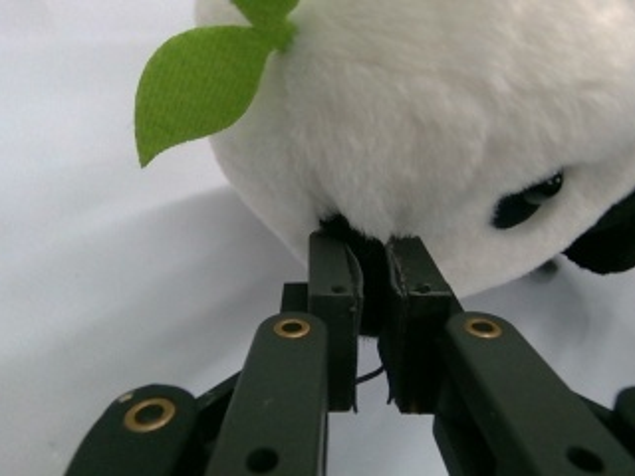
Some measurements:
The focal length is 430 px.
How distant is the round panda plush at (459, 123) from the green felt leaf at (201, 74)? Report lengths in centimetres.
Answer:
Somewhere around 6.0 centimetres.
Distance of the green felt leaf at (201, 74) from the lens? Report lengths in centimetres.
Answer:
Close to 9.2 centimetres.
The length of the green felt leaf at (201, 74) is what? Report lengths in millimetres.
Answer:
It's about 33 millimetres long.
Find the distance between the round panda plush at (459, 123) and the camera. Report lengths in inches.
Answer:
The round panda plush at (459, 123) sits about 4.0 inches away.
